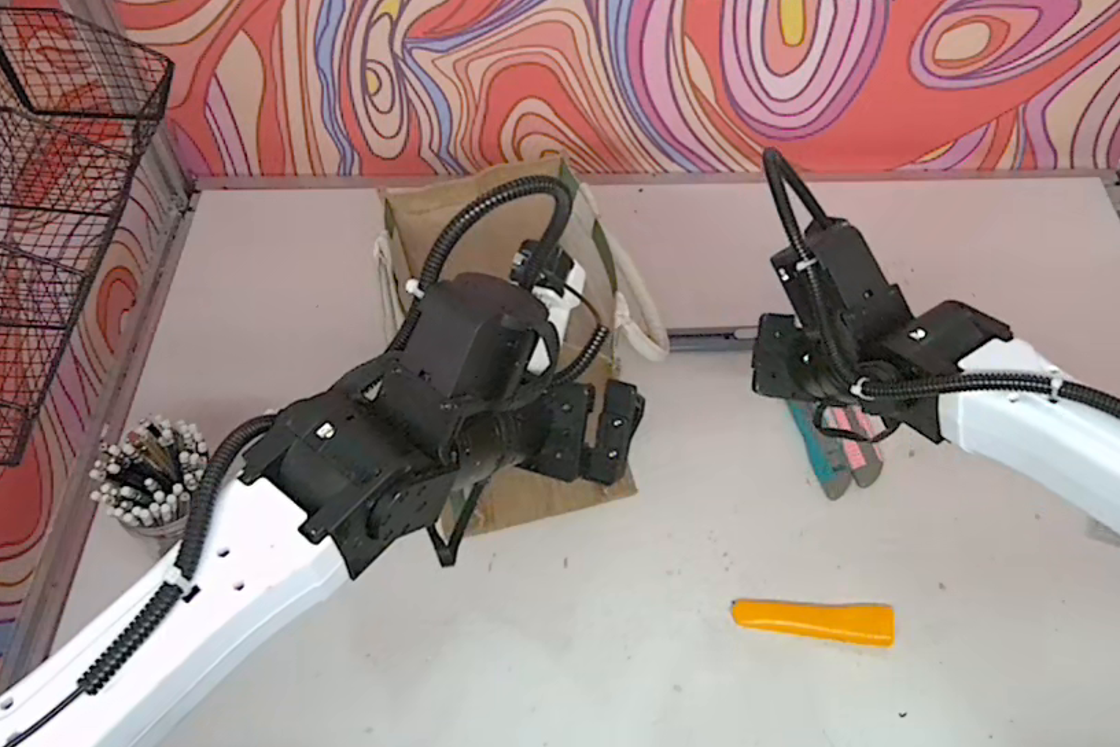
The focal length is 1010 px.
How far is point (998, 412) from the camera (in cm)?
57.2
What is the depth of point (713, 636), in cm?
88.1
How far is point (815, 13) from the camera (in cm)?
110.0
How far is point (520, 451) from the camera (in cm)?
61.5
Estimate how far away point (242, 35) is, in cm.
110.9
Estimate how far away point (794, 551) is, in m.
0.926
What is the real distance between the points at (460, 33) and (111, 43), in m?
0.372
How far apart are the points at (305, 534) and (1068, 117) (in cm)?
105.6
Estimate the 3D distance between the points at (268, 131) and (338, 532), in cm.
84.5
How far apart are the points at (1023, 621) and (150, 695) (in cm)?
73.8
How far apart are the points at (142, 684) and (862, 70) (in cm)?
96.5
